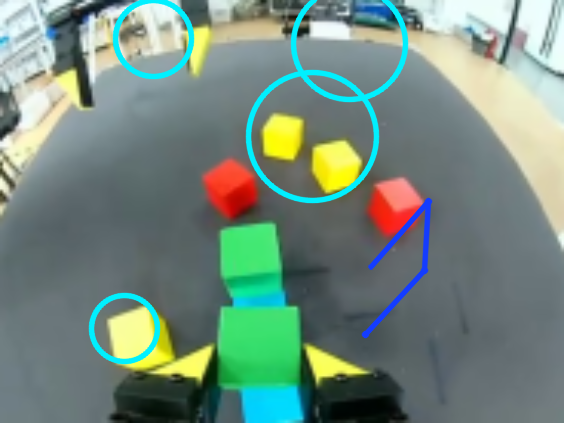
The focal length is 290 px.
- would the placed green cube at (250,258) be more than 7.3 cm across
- Nope.
